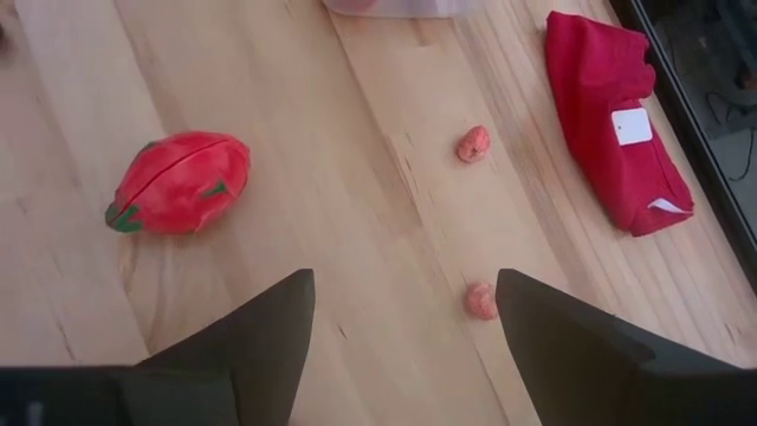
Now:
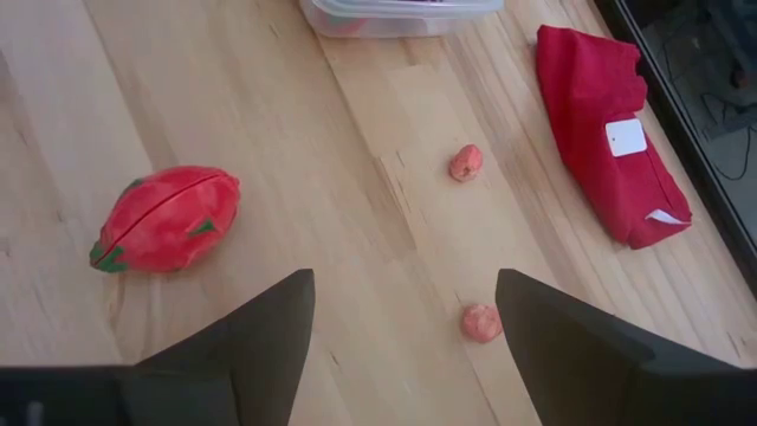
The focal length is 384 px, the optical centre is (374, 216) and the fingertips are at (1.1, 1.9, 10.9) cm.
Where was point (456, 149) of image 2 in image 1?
[464, 130]
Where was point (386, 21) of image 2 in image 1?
[397, 1]
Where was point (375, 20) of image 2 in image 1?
[387, 0]
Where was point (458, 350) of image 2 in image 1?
[461, 327]
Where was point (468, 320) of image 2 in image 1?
[472, 297]
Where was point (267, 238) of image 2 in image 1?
[276, 208]
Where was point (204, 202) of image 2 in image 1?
[216, 165]
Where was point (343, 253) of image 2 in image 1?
[351, 228]
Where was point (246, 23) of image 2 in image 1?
out of view
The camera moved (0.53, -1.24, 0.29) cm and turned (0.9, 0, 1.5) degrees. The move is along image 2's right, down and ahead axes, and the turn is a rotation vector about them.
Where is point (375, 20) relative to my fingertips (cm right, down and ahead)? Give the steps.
Match in image 1: (387, 0)
Lens distortion: small, but the parallax is too slight for a reliable depth
Estimated depth ~ 27.3 cm
Right of the camera = (x - centre x) * depth / focal length = (375 - 374) * 27.3 / 384 = 0.1 cm
Down from the camera = (y - centre y) * depth / focal length = (20 - 216) * 27.3 / 384 = -13.9 cm
From the fingertips = (right, down, depth) - fingertips = (0.1, -13.9, 27.3) - (1.1, 1.9, 10.9) = (-1.0, -15.8, 16.4) cm
Between the fingers? no
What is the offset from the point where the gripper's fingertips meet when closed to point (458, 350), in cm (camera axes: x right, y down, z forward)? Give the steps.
Match in image 1: (461, 327)
Lens distortion: small
With the camera's turn undone = (461, 327) rotated by (-0.9, 0, -1.5) degrees = (464, 331)
Disparity in y = 331 - 350 = -19 px
Pixels from centre = 331 - 216 = 115 px
Depth = (focal length * move down - pixels from centre * move ahead) / disparity = (384 * (-1.24) - 115 * 0.29) / (-19) = (-476.16 - 33.35) / (-19) = -509.51 / (-19) = 26.8 cm
Right of the camera = (x - centre x) * depth / focal length = (458 - 374) * 26.8 / 384 = 5.9 cm
Down from the camera = (y - centre y) * depth / focal length = (350 - 216) * 26.8 / 384 = 9.4 cm
From the fingertips = (right, down, depth) - fingertips = (5.9, 9.4, 26.8) - (1.1, 1.9, 10.9) = (4.8, 7.5, 15.9) cm
Between the fingers? no
